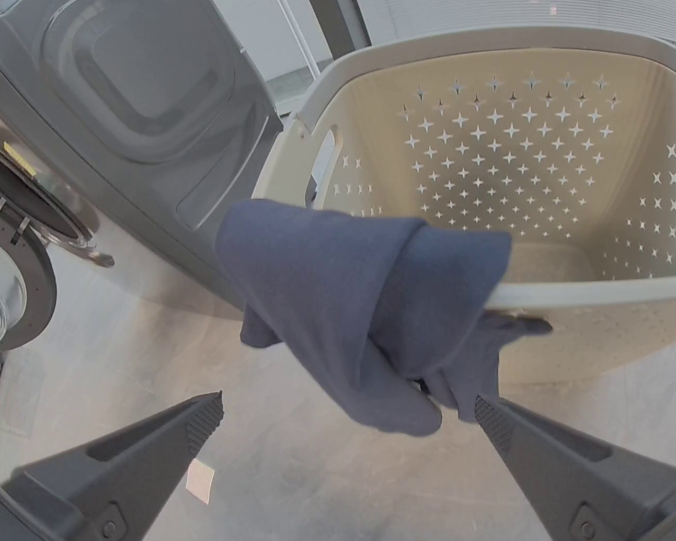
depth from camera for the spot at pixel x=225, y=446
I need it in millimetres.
Close to 438 mm.
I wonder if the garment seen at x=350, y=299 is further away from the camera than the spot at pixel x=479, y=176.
no
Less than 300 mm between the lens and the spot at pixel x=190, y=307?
no
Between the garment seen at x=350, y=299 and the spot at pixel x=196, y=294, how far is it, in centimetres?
Looks like 43.3 cm.
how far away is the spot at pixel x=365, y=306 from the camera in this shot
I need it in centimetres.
The camera is 9.6 cm from the spot at pixel x=365, y=306.
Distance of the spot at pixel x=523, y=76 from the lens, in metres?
Somewhere near 0.202 m.
